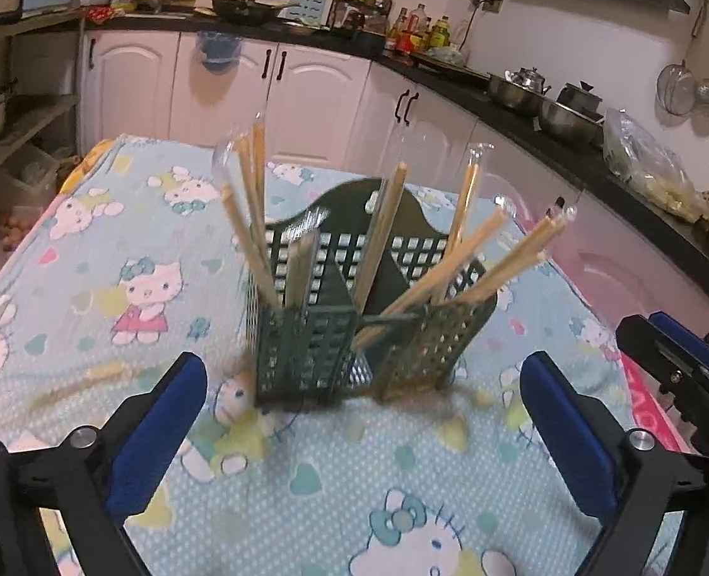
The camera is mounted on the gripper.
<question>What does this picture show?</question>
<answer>A dark green plastic holder with wrapped chopsticks in it stands on a cartoon-cat tablecloth in a kitchen, with gripper fingers in the foreground.</answer>
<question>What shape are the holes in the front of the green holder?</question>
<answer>Small and roughly square</answer>
<question>What's the depth to the black counter at 581,160? Roughly is fine. Spell it out.</question>
<answer>Sixty centimetres</answer>
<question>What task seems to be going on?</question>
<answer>Sorting or picking up wrapped chopsticks</answer>
